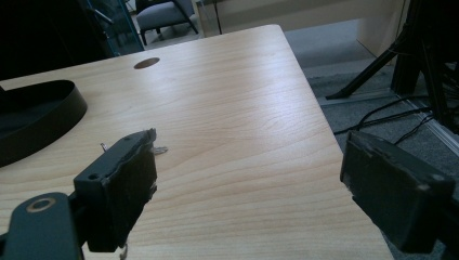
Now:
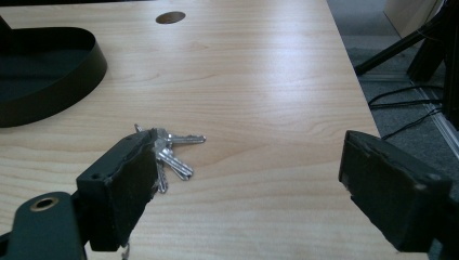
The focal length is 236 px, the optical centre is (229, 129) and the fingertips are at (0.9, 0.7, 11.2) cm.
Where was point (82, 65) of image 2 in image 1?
[63, 104]
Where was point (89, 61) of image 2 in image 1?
[69, 101]
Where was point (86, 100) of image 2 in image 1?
[64, 137]
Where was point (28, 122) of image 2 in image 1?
[8, 163]
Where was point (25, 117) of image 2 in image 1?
[5, 158]
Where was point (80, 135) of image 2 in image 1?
[56, 165]
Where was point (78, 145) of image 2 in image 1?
[52, 174]
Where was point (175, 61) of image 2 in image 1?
[148, 94]
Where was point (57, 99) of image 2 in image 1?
[37, 137]
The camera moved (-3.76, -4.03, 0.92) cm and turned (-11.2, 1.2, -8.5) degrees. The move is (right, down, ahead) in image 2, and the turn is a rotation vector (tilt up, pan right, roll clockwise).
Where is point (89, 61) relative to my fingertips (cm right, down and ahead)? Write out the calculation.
In image 1: (69, 101)
Lens distortion: small
Corrected for the turn = (69, 101) rotated by (11.2, -1.2, 8.5) degrees = (63, 26)
Parallax in y = 26 - 61 = -35 px
Pixels from centre = 26 - 129 = -103 px
Depth = (focal length * move down - pixels from centre * move ahead) / parallax = (236 * (-4.03) - (-103) * 0.92) / (-35) = (-951.08 - (-94.76)) / (-35) = -856.32 / (-35) = 24.5 cm
Right of the camera: about -14.6 cm
Down from the camera: about -7.2 cm
Offset = (right, down, depth) - fingertips = (-14.6, -7.2, 24.5) - (0.9, 0.7, 11.2) = (-15.5, -7.9, 13.3) cm
Is that point where the fingertips would close? no
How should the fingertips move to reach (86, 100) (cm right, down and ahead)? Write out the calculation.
In image 1: (64, 137)
Lens distortion: small
Corrected for the turn = (64, 137) rotated by (11.2, -1.2, 8.5) degrees = (57, 64)
Parallax in y = 64 - 100 = -36 px
Pixels from centre = 64 - 129 = -65 px
Depth = (focal length * move down - pixels from centre * move ahead) / parallax = (236 * (-4.03) - (-65) * 0.92) / (-36) = (-951.08 - (-59.8)) / (-36) = -891.28 / (-36) = 24.8 cm
Right of the camera: about -15.2 cm
Down from the camera: about -3.1 cm
Offset = (right, down, depth) - fingertips = (-15.2, -3.1, 24.8) - (0.9, 0.7, 11.2) = (-16.1, -3.8, 13.6) cm
Is that point where the fingertips would close? no
